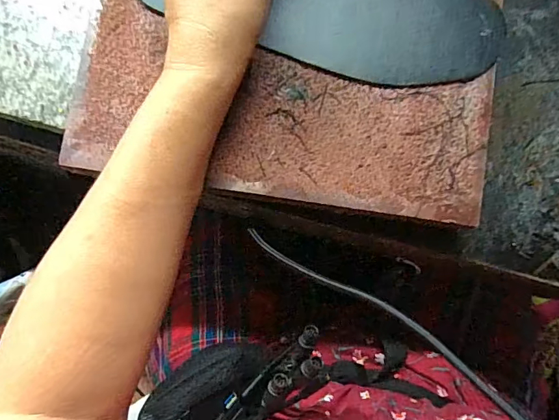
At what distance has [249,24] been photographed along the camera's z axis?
266 millimetres

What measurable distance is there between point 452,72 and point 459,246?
123 mm

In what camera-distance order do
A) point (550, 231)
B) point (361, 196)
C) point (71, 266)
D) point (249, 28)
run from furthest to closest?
point (550, 231)
point (361, 196)
point (249, 28)
point (71, 266)

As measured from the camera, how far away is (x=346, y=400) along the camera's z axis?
33.3 centimetres

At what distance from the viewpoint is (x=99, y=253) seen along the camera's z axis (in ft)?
0.790

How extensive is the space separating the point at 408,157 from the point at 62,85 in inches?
9.83

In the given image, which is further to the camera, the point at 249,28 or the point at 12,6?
the point at 12,6

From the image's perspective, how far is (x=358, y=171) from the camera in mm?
307

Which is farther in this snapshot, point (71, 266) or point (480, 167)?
point (480, 167)

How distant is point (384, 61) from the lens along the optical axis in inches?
12.56

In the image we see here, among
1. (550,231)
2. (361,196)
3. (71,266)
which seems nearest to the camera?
(71,266)

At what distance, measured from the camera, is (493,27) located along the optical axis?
0.325 m

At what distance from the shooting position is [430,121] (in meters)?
0.314

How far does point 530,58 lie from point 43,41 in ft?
1.195

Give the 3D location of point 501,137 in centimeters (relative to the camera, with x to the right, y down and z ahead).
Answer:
(17.0, -5.4, 35.3)

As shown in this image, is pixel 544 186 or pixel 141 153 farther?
pixel 544 186

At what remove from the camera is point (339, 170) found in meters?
0.306

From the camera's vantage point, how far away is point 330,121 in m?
0.312

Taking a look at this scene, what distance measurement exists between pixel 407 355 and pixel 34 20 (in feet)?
1.323

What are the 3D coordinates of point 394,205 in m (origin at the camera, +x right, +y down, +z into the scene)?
(0.077, -0.002, 0.303)

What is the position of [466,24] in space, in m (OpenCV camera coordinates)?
(0.127, -0.124, 0.323)

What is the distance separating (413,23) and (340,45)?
51mm

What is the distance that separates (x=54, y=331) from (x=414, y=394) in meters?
0.278
